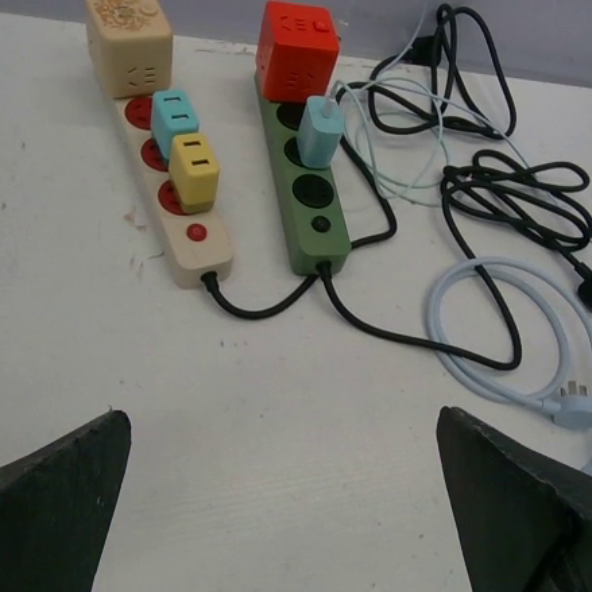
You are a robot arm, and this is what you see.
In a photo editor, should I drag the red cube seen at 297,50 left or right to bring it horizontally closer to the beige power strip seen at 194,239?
left
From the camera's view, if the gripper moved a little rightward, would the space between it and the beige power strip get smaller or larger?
larger
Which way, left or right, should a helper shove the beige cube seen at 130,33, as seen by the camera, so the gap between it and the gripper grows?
left
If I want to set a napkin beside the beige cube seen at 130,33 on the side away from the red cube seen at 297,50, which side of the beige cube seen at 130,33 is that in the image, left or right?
left
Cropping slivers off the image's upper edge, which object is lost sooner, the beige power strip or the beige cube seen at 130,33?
the beige cube
